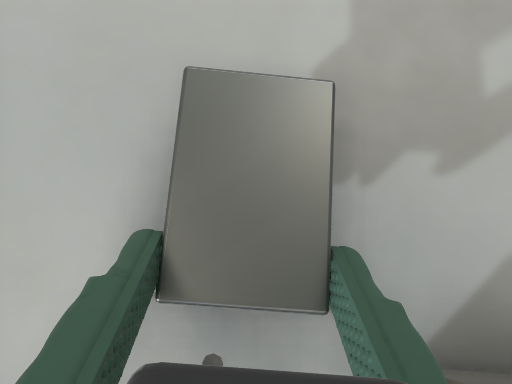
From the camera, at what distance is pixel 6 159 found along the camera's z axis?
0.201 m

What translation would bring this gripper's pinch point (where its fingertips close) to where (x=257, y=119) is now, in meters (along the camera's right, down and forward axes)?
(0.005, -0.052, 0.002)

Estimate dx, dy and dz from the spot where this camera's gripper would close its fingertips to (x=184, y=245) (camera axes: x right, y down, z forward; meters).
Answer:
(-0.021, -0.006, -0.011)

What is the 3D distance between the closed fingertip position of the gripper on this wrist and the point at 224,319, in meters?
0.039

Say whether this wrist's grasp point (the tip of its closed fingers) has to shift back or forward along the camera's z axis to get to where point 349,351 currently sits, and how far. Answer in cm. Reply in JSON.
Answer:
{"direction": "back", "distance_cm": 3.9}

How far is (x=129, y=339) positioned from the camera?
0.380 feet

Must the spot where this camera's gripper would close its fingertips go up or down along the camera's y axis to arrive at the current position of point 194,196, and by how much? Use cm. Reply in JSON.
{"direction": "up", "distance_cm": 2.3}

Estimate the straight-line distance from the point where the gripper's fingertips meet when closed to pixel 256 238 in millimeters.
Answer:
13

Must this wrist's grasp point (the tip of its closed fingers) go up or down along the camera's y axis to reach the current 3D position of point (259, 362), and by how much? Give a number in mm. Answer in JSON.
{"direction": "down", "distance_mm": 46}

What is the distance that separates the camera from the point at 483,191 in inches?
8.42

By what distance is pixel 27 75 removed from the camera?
0.212 m

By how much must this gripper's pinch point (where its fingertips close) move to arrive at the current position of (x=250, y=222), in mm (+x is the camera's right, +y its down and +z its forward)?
(2, -14, -8)

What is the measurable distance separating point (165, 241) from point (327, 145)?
0.227ft

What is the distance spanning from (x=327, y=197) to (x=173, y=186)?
0.056m

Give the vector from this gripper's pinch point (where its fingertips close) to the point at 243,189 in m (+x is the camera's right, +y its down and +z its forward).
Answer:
(-0.001, -0.026, -0.005)

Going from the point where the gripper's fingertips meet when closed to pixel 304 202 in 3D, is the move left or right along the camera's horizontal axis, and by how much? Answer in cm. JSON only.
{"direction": "right", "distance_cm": 2.2}

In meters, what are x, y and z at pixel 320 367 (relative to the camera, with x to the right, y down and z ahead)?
(0.027, 0.074, 0.188)

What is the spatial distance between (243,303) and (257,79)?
8.4 cm

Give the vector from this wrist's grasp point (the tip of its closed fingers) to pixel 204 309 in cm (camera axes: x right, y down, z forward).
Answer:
(-1.8, 2.5, 2.4)

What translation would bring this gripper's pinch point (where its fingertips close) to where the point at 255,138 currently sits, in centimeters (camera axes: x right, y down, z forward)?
(0.4, -4.5, 0.0)
